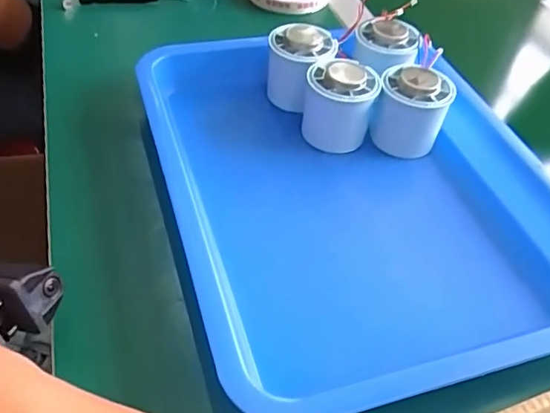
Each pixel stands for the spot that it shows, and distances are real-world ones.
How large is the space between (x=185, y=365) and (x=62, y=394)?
96 millimetres

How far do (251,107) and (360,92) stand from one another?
0.119 m

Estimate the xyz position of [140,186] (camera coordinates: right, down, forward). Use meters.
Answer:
(-0.096, -0.014, 0.376)

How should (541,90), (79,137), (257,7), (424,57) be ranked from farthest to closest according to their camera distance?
(541,90)
(257,7)
(424,57)
(79,137)

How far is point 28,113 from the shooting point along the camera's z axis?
82.6cm

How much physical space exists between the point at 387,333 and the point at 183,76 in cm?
28.6

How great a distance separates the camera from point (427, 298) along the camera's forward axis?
0.455 meters

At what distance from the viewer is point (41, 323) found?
10.56 inches

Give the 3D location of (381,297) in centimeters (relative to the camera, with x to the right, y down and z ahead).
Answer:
(9.6, 8.1, 47.2)

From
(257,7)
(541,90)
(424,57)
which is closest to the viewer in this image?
(424,57)

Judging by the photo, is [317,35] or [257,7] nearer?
[317,35]

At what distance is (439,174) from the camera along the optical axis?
424 millimetres

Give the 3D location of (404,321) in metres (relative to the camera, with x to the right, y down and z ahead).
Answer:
(0.114, 0.101, 0.464)

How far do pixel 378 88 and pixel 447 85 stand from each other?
5.3 cm

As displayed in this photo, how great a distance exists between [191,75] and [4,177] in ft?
1.529

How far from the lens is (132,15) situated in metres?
0.555

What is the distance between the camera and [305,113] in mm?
427

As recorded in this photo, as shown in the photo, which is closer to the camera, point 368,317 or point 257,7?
point 368,317

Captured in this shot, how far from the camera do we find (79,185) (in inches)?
14.79

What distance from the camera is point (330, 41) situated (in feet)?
1.414

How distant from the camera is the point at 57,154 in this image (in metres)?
0.386

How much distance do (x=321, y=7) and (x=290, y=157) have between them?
20.6cm

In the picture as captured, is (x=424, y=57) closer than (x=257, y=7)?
Yes
